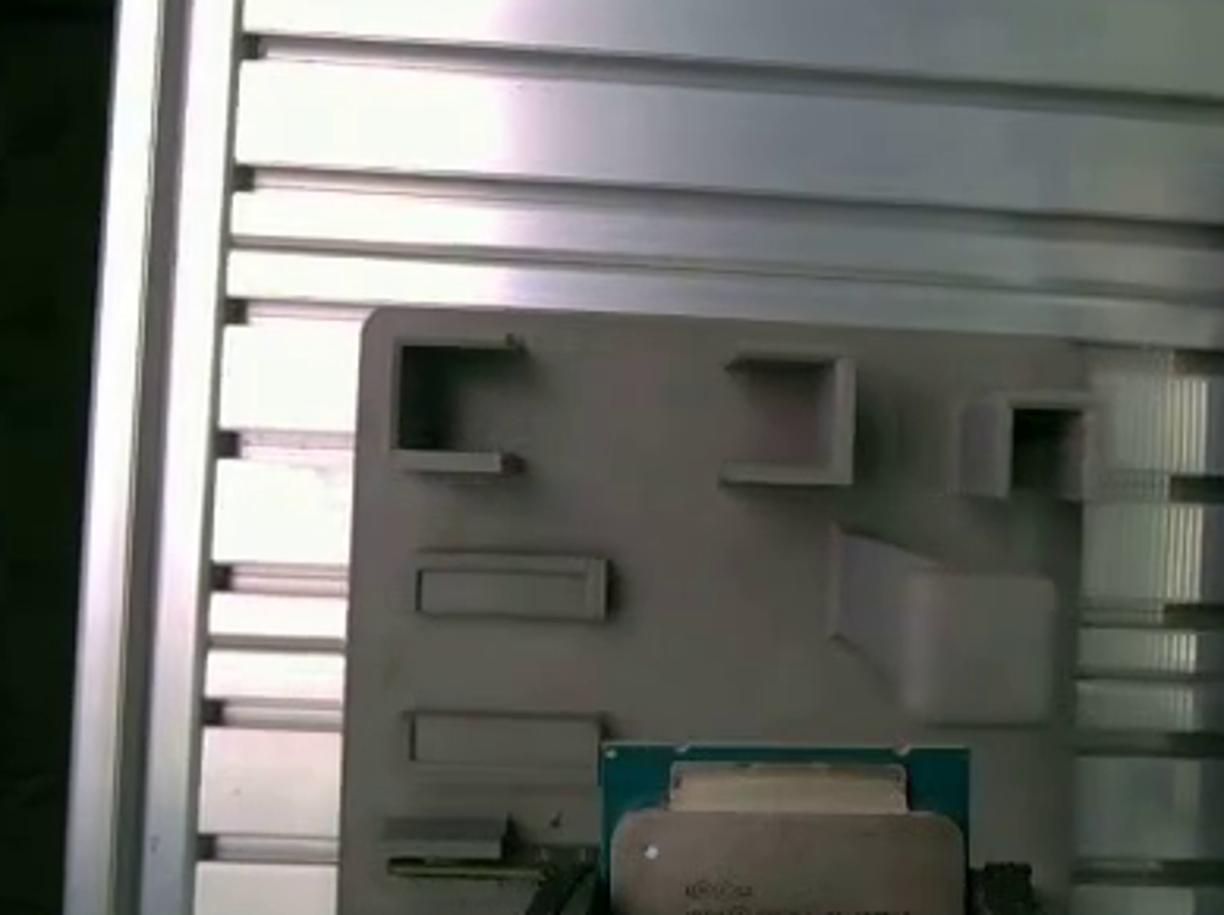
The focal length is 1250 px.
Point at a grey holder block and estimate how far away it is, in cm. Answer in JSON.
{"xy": [958, 643], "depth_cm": 23.4}
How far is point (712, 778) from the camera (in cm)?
15.9
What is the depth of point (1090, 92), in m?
0.39
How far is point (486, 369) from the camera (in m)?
0.37
